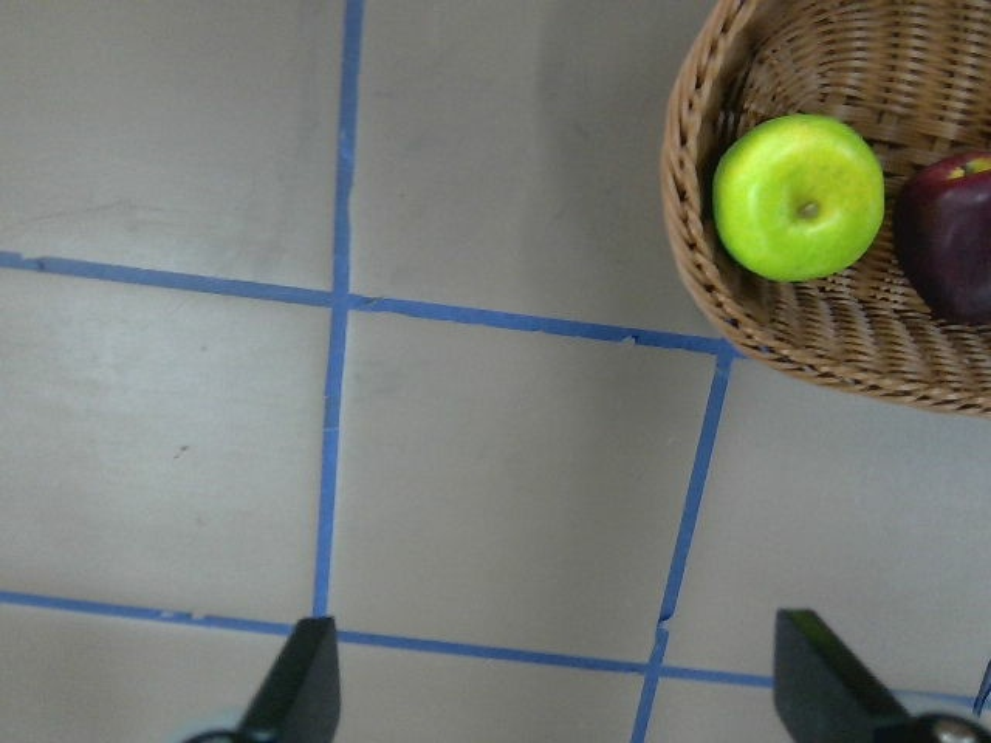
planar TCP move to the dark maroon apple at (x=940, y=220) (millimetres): right 205; up 110
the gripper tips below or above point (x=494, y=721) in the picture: above
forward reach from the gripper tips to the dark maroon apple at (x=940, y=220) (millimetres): 207
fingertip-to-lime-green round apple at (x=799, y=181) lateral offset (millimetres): right 131
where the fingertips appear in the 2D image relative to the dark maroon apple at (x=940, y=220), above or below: below
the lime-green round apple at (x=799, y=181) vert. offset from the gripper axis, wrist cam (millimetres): up 127
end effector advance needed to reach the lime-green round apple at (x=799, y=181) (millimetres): 198
